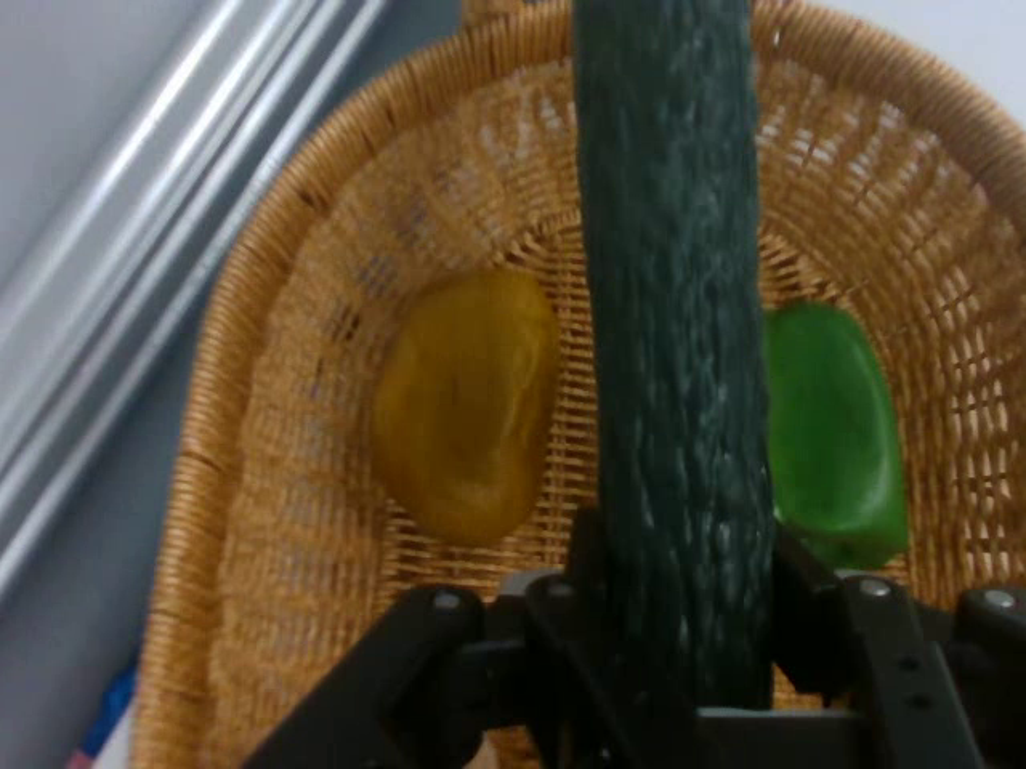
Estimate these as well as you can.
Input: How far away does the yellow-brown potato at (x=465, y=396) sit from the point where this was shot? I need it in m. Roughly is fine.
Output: I'd say 0.29m.
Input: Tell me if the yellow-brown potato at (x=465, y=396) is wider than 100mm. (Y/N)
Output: N
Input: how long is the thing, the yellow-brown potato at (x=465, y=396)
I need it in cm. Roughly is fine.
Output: That's around 8cm.
